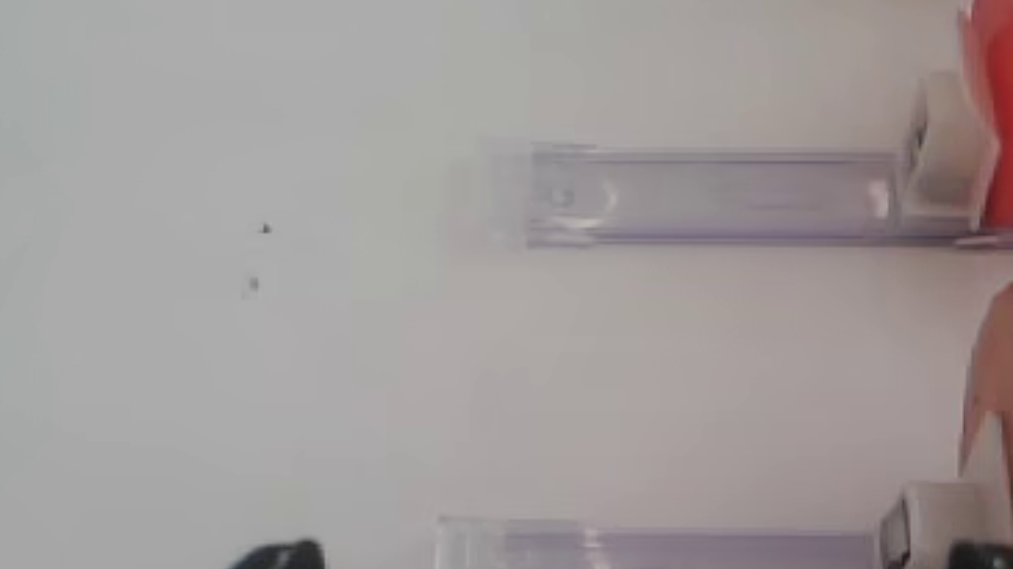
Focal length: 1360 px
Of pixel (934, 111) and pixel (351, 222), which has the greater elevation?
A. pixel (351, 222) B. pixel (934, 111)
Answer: B
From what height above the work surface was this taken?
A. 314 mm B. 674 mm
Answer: A
